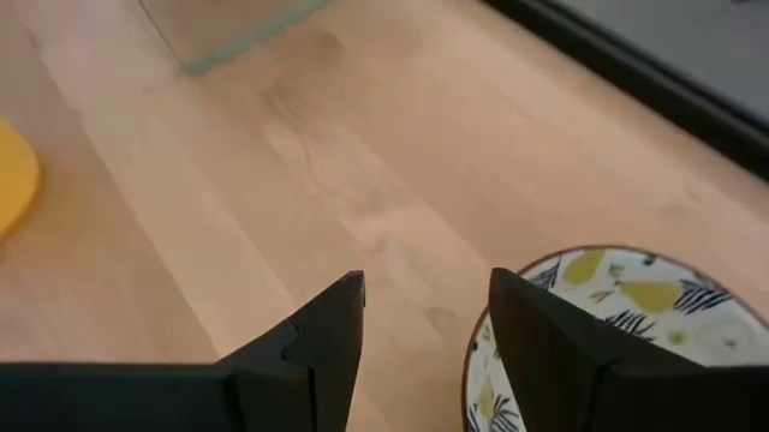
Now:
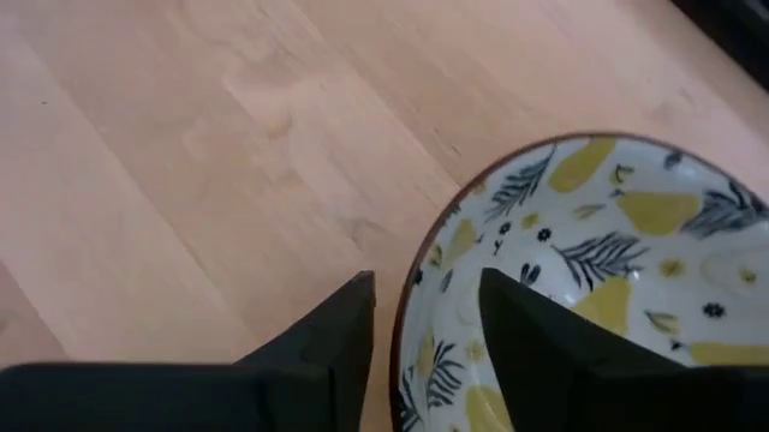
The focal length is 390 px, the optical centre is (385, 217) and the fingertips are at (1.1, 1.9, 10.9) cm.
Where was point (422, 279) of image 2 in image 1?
[478, 348]
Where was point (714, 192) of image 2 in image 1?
[686, 281]
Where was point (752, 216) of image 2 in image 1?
[719, 297]
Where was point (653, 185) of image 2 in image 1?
[642, 277]
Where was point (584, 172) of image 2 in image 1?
[588, 271]
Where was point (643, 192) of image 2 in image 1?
[637, 281]
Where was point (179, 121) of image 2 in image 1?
[312, 246]
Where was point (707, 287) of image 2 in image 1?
[704, 351]
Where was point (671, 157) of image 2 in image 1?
[649, 258]
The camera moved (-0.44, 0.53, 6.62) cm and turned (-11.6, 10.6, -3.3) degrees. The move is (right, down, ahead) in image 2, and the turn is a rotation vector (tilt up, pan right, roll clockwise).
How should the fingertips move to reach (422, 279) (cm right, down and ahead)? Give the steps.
Match in image 1: (478, 348)
Lens distortion: small
Without the rotation = (478, 348) rotated by (11.6, -10.6, 3.3) degrees = (397, 265)
Shift in x = 397 - 422 = -25 px
Pixels from centre = 397 - 385 = 12 px
Depth = (focal length * move right - pixels from centre * move ahead) / shift = (390 * (-0.44) - 12 * 6.62) / (-25) = (-171.6 - 79.44) / (-25) = -251.04 / (-25) = 10.0 cm
Right of the camera = (x - centre x) * depth / focal length = (422 - 385) * 10.0 / 390 = 0.9 cm
Down from the camera = (y - centre y) * depth / focal length = (279 - 217) * 10.0 / 390 = 1.6 cm
From the fingertips = (right, down, depth) - fingertips = (0.9, 1.6, 10.0) - (1.1, 1.9, 10.9) = (-0.2, -0.3, -0.9) cm
Between the fingers? yes
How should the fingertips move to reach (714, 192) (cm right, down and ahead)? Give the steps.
Match in image 1: (686, 281)
Lens distortion: small
Without the rotation = (686, 281) rotated by (11.6, -10.6, 3.3) degrees = (579, 212)
Shift in x = 579 - 714 = -135 px
Pixels from centre = 579 - 385 = 194 px
Depth = (focal length * move right - pixels from centre * move ahead) / shift = (390 * (-0.44) - 194 * 6.62) / (-135) = (-171.6 - 1284.28) / (-135) = -1455.88 / (-135) = 10.8 cm
Right of the camera ≈ 9.3 cm
Down from the camera ≈ -0.7 cm
From the fingertips = (right, down, depth) - fingertips = (9.3, -0.7, 10.8) - (1.1, 1.9, 10.9) = (8.2, -2.6, -0.1) cm
Between the fingers? no
